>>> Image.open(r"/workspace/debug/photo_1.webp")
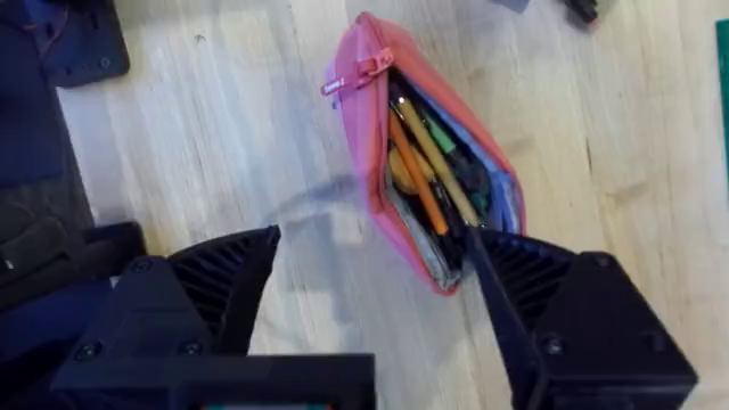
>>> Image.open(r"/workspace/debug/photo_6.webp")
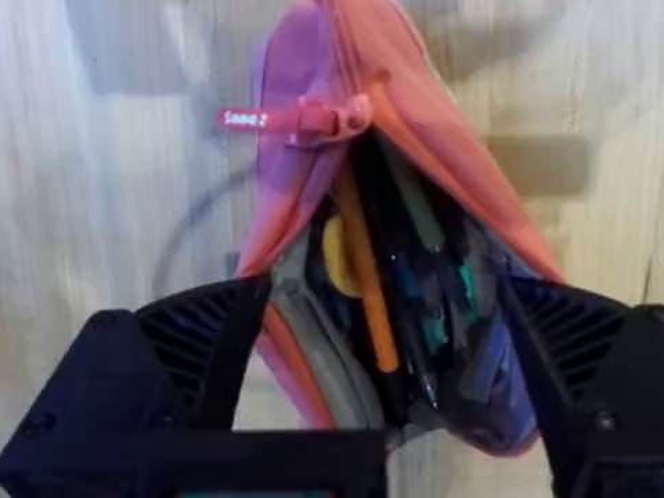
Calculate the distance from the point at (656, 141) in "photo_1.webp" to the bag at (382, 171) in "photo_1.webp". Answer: I get 9.9 inches.
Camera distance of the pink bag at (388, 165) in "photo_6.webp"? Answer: Estimated at 8.5 inches.
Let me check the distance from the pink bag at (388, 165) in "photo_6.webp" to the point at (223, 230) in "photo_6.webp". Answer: approx 4.2 inches
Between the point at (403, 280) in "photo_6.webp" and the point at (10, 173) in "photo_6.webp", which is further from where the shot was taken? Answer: That's the point at (10, 173) in "photo_6.webp".
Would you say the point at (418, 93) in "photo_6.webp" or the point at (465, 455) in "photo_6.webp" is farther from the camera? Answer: The point at (465, 455) in "photo_6.webp" is more distant.
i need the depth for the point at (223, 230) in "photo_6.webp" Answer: Maybe 11.1 inches.
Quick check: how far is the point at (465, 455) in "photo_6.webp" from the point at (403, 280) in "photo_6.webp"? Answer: 5.6 inches
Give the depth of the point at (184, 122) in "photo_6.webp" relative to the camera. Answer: It's roughly 10.6 inches from the lens.
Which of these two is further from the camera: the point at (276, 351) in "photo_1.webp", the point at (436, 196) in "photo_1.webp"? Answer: Probably the point at (276, 351) in "photo_1.webp".
